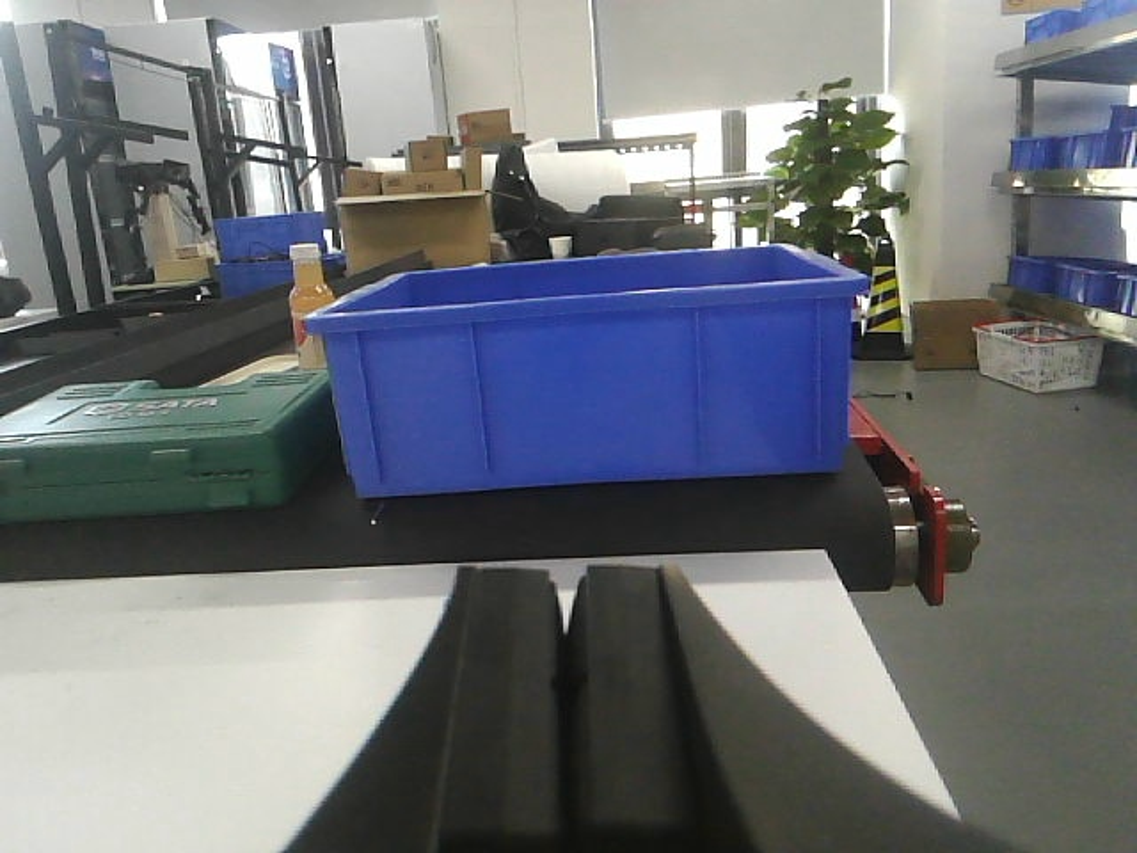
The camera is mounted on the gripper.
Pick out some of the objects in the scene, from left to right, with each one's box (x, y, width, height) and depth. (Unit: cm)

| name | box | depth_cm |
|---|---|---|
| green plastic case | [0, 371, 338, 151] | 80.4 |
| orange bottle with white cap | [290, 243, 46, 127] | 126.3 |
| blue plastic bin | [307, 245, 560, 253] | 75.0 |

